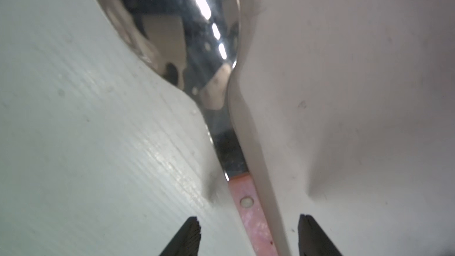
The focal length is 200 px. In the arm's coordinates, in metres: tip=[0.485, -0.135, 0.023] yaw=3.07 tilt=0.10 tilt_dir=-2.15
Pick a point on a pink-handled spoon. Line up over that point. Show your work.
Pink-handled spoon: at (213, 99)
Where the gripper would land: (252, 214)
Gap right in the picture: about -0.015 m
Gap up in the picture: about 0.059 m
Picture right, in the arm's axes = (cos(yaw), sin(yaw)) = (cos(3.07), sin(3.07)) = (-0.997, 0.072)
Picture up, in the arm's axes = (-sin(yaw), cos(yaw)) = (-0.072, -0.997)
Move = gap right * picture right + gap up * picture up = -0.015 * (-0.997, 0.072) + 0.059 * (-0.072, -0.997) = (0.011, -0.060) m
Target = tip + move = (0.485, -0.135) + (0.011, -0.060) = (0.496, -0.195) m
Distance to move = sqrt(0.011^2 + (-0.060)^2) = 0.061 m
Lined up before the move (within 0.02 m)? 0.061 >= 0.02, so no
